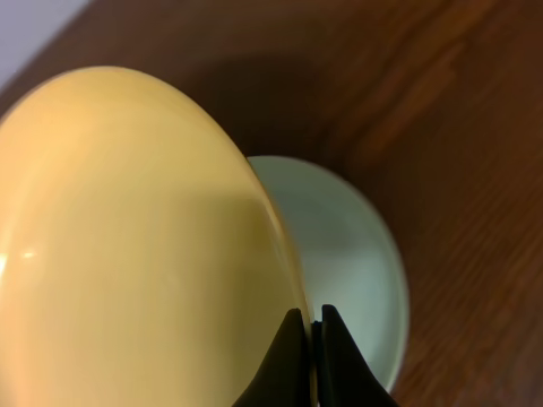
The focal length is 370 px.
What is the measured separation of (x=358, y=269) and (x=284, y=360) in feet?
0.529

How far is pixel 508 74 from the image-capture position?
0.723 ft

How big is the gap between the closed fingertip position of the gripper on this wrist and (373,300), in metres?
0.130

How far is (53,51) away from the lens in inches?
15.44

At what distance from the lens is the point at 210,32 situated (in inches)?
12.70

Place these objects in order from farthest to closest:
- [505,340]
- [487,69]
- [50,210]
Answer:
[487,69] > [505,340] > [50,210]

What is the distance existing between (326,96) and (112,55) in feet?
0.726

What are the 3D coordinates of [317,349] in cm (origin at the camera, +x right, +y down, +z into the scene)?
(1.0, 3.0, 7.5)

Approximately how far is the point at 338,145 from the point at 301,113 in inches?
1.55

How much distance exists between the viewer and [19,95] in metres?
0.391

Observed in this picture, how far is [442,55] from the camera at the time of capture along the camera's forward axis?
9.44 inches

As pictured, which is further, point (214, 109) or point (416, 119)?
point (214, 109)

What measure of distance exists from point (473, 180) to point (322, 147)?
99mm

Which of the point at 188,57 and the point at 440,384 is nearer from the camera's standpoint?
the point at 440,384

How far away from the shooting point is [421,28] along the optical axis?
0.824ft

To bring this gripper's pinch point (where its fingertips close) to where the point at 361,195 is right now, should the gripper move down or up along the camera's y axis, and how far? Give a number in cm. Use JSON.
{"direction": "up", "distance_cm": 4.0}

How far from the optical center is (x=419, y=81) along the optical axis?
241 millimetres

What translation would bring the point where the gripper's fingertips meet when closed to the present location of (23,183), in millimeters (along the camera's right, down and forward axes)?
(-93, -41, 39)

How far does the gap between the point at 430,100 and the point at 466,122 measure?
28mm

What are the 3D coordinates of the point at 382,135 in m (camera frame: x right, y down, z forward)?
(0.075, -0.046, 0.240)

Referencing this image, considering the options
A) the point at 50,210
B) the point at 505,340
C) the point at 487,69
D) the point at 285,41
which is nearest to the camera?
the point at 50,210

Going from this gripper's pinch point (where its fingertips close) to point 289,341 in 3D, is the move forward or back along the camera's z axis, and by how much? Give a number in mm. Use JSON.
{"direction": "back", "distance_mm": 21}

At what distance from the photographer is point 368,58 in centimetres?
26.0

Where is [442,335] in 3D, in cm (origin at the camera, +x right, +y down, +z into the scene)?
(9.6, 7.3, 19.6)

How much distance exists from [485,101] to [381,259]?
121 mm

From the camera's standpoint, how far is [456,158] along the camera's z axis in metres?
0.219

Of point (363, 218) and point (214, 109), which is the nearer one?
point (363, 218)
